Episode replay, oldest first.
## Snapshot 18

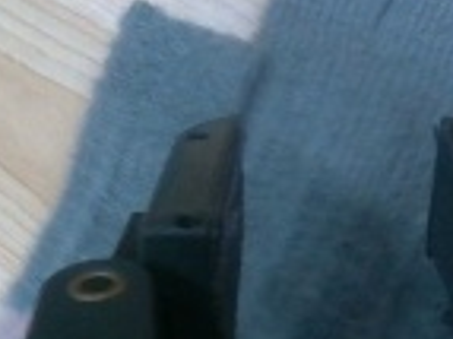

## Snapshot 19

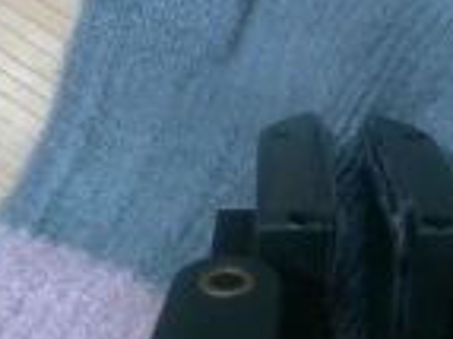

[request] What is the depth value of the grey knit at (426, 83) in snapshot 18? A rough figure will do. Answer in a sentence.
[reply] The grey knit at (426, 83) in snapshot 18 lies at roughly 136 mm from the camera.
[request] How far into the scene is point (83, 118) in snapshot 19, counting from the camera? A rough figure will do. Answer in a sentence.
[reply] The camera sees point (83, 118) in snapshot 19 at a depth of 114 mm.
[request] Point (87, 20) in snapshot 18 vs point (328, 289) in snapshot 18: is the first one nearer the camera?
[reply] No.
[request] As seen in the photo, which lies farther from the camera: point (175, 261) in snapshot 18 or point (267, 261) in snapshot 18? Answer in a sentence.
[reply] Between point (175, 261) in snapshot 18 and point (267, 261) in snapshot 18, the greater distance from the camera belongs to point (267, 261) in snapshot 18.
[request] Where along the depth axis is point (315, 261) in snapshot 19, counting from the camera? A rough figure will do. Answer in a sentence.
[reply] The camera sees point (315, 261) in snapshot 19 at a depth of 72 mm.
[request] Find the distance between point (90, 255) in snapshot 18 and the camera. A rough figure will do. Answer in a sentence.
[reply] The estimated depth of point (90, 255) in snapshot 18 from the camera is 133 mm.
